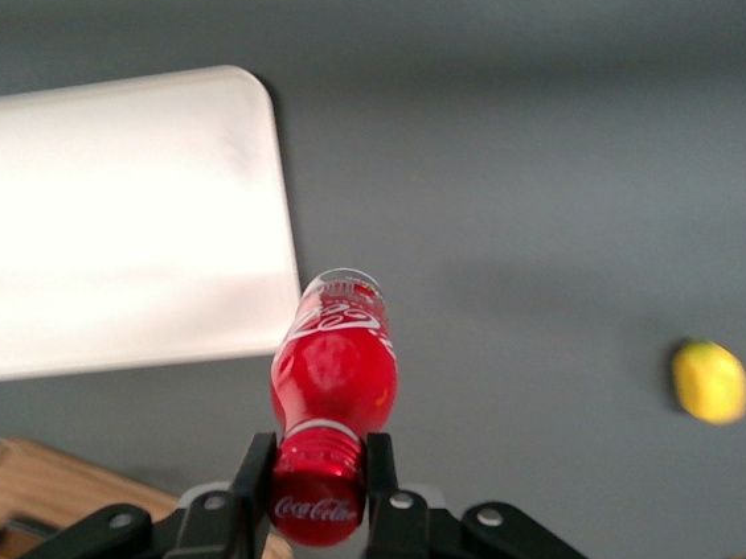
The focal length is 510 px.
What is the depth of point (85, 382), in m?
0.54
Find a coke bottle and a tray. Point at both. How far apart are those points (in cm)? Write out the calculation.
Coke bottle: at (330, 374), depth ≈ 17.3 cm
Tray: at (90, 221), depth ≈ 48.9 cm
Gap across the image ≈ 25.9 cm
Depth gap = 48.9 - 17.3 = 31.6 cm
Straight-line distance = √(gap across the image² + depth gap²) = √(25.9² + 31.6²) = 40.9 cm
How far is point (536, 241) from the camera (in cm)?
48.3
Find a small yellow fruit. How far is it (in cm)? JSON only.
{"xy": [710, 382], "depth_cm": 47.0}
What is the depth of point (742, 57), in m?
0.44
